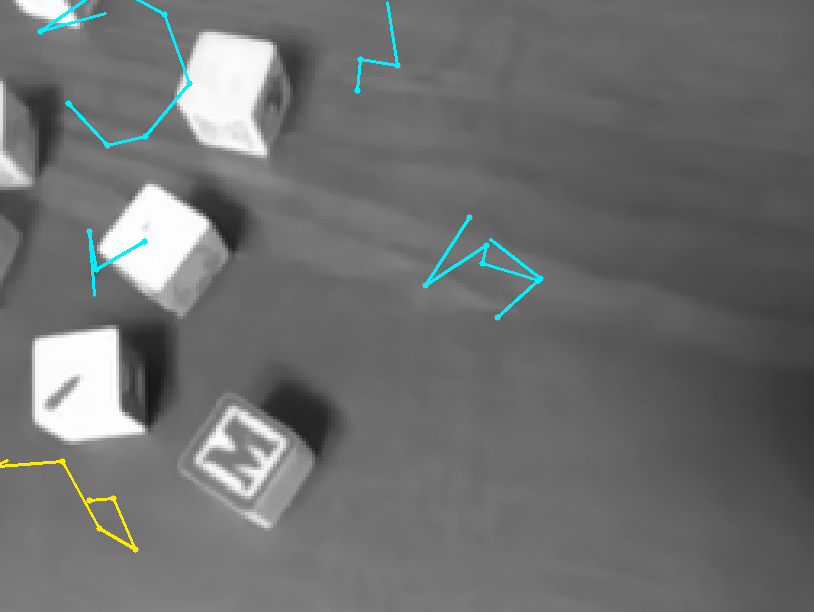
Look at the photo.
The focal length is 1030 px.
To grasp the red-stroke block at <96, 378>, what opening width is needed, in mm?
40
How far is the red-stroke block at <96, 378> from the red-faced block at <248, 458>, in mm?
61
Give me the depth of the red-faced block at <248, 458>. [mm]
326
